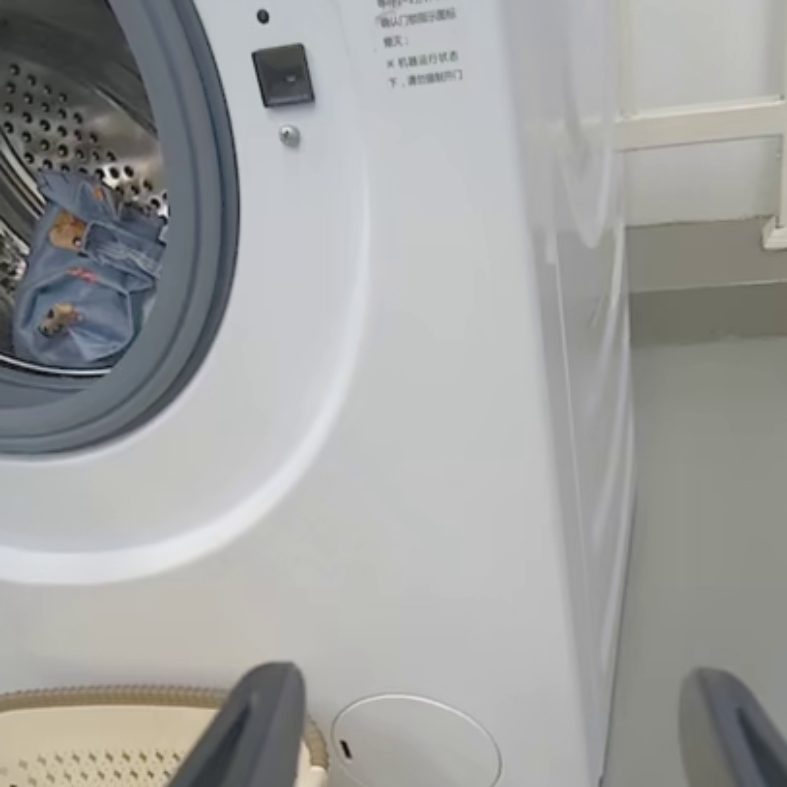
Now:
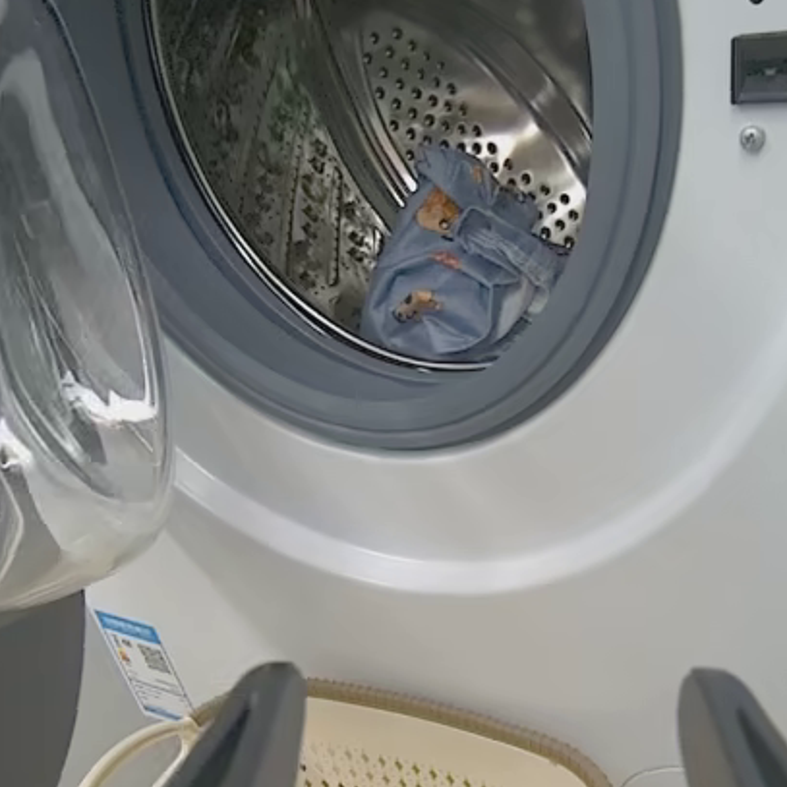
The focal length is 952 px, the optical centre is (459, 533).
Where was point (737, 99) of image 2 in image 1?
[269, 103]
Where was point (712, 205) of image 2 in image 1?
[274, 198]
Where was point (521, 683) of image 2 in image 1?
[215, 655]
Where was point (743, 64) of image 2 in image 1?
[267, 74]
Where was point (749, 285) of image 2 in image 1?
[318, 261]
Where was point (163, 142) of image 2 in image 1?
out of view
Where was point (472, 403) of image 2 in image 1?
[108, 400]
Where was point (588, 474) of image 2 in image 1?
[229, 448]
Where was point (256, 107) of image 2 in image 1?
out of view
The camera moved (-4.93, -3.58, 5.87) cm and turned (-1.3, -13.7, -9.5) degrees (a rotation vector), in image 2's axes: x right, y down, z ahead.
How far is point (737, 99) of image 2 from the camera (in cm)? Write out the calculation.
In image 1: (269, 103)
Lens distortion: small
Corrected for the turn = (269, 103) rotated by (1.3, 13.7, 9.5) degrees = (572, 74)
Parallax in x = 572 - 737 = -165 px
Pixels from centre = 572 - 459 = 113 px
Depth = (focal length * move right - pixels from centre * move ahead) / parallax = (952 * (-4.93) - 113 * 5.87) / (-165) = (-4693.36 - 663.31) / (-165) = -5356.67 / (-165) = 32.5 cm
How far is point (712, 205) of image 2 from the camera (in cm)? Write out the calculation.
In image 1: (274, 198)
Lens distortion: small
Corrected for the turn = (274, 198) rotated by (1.3, 13.7, 9.5) degrees = (562, 170)
Parallax in x = 562 - 712 = -150 px
Pixels from centre = 562 - 459 = 103 px
Depth = (focal length * move right - pixels from centre * move ahead) / parallax = (952 * (-4.93) - 103 * 5.87) / (-150) = (-4693.36 - 604.61) / (-150) = -5297.97 / (-150) = 35.3 cm
